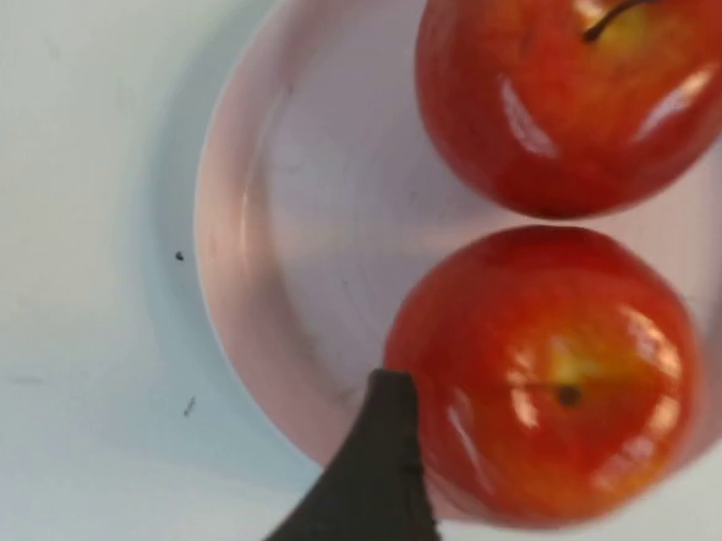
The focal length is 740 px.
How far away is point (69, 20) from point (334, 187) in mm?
104

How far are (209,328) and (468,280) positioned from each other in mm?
108

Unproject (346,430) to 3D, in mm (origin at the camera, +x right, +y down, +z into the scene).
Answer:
(-5, 52, 242)

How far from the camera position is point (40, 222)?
25.0 centimetres

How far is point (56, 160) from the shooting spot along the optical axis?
250 millimetres

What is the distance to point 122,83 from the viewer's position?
0.814 feet

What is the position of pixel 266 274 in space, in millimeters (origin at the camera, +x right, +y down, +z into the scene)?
(-31, 1, 243)

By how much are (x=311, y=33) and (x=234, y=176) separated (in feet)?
0.17

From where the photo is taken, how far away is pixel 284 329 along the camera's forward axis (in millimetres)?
243

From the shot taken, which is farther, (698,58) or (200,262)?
(200,262)

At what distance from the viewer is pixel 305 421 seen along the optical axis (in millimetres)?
239

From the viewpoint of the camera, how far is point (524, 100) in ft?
0.54

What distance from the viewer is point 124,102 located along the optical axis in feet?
0.81

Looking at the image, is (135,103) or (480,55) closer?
(480,55)

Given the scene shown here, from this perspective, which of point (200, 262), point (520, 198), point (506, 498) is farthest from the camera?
point (200, 262)

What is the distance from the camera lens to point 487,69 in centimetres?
16.6

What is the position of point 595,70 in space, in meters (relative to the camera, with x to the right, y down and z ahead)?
(0.051, -0.043, 0.163)

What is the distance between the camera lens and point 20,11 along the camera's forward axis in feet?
0.82

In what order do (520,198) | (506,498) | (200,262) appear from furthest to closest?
(200,262)
(520,198)
(506,498)

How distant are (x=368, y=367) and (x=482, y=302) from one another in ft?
0.28

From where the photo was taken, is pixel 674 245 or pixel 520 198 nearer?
pixel 520 198

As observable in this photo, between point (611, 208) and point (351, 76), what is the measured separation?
0.10 metres

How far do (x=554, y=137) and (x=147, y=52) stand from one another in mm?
146
